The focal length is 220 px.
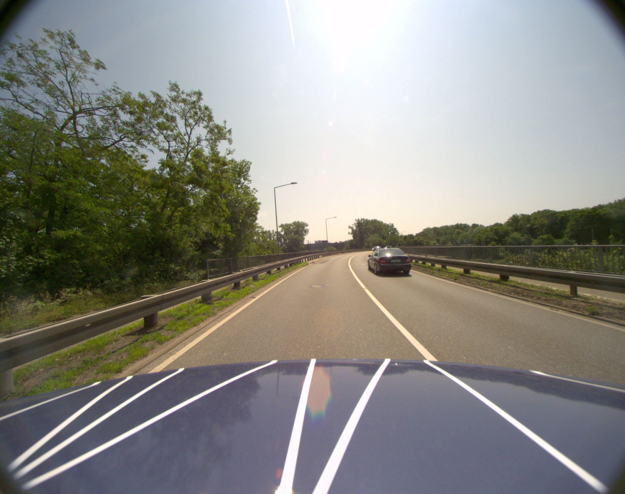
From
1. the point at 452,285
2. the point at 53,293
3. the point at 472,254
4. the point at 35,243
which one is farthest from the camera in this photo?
the point at 472,254

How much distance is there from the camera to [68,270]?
6.84 m

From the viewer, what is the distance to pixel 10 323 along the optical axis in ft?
16.1

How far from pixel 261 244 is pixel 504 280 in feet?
68.4

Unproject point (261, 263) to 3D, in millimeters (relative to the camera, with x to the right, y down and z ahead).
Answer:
(-4432, 1129, 18421)

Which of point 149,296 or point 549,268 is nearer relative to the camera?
point 149,296

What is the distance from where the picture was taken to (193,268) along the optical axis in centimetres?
1177

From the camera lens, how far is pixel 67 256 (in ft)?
24.4

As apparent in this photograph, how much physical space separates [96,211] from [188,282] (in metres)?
4.73

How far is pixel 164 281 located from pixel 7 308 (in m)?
5.26

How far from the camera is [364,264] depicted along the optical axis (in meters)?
19.6

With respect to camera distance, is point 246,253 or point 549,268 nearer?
point 549,268

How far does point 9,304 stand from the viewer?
5174mm

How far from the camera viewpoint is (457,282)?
886 centimetres

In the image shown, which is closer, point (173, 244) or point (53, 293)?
point (53, 293)

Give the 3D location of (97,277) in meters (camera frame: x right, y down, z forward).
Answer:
(-7.21, 0.93, 7.31)

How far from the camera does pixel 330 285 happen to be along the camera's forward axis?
31.7 feet

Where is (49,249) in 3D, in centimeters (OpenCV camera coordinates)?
(-750, 0, 622)

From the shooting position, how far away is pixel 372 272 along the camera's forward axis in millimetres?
13289

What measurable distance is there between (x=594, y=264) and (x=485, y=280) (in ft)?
10.5

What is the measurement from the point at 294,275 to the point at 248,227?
16.4ft

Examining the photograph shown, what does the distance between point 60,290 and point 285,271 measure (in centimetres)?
986

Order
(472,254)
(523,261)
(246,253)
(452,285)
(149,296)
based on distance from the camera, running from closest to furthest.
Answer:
1. (149,296)
2. (452,285)
3. (523,261)
4. (472,254)
5. (246,253)
